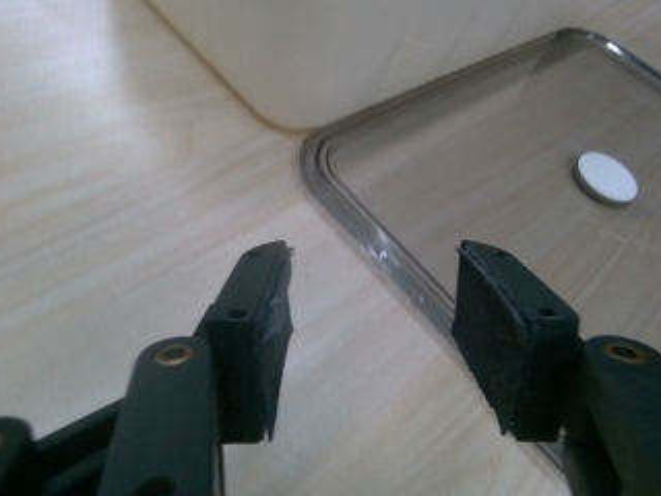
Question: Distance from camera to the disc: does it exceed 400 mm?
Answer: No.

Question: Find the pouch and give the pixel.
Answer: Not visible.

